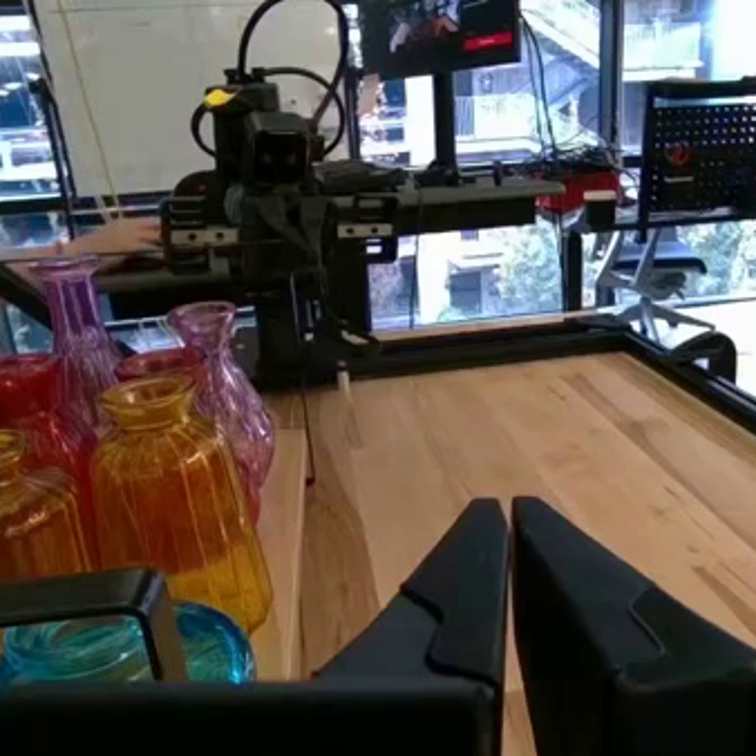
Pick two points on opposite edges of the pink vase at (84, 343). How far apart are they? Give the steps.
Physical span ≈ 2.5 cm
Edges: (53, 351), (108, 338)
Span in the image = √((108 - 53)² + (351 - 338)²) = 57 px
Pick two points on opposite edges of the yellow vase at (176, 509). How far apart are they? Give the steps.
Physical span ≈ 5.4 cm
Edges: (99, 532), (240, 491)
Span in the image = √((240 - 99)² + (532 - 491)²) = 147 px
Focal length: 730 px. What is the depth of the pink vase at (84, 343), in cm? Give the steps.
Depth = focal length · physical span / span in the image = 730 · 2.5 / 57 = 32.0 cm
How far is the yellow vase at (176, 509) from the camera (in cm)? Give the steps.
Depth = focal length · physical span / span in the image = 730 · 5.4 / 147 = 26.8 cm
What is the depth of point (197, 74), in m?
2.978
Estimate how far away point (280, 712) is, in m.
0.035
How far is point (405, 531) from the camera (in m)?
0.474
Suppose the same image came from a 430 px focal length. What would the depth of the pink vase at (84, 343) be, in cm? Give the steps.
Depth = focal length · physical span / span in the image = 430 · 2.5 / 57 = 18.9 cm
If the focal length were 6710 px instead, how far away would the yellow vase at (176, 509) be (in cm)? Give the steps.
Depth = focal length · physical span / span in the image = 6710 · 5.4 / 147 = 246.5 cm
